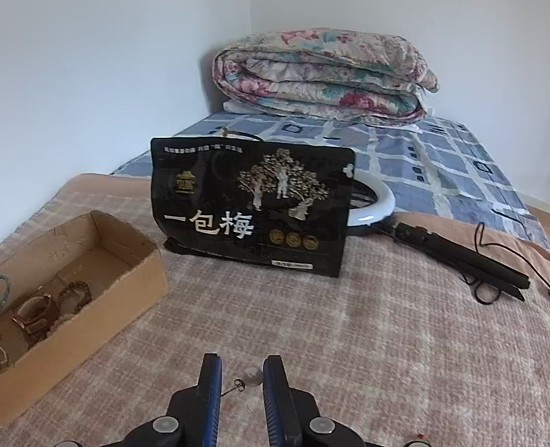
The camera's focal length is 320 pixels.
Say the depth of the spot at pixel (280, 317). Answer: 32.1 cm
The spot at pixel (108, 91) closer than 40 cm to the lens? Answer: no
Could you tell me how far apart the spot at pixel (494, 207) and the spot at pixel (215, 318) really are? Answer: 62.5 cm
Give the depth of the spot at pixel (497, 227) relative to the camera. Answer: 52.2 cm
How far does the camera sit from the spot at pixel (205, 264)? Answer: 39.6 cm
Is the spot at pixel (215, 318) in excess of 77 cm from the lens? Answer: no
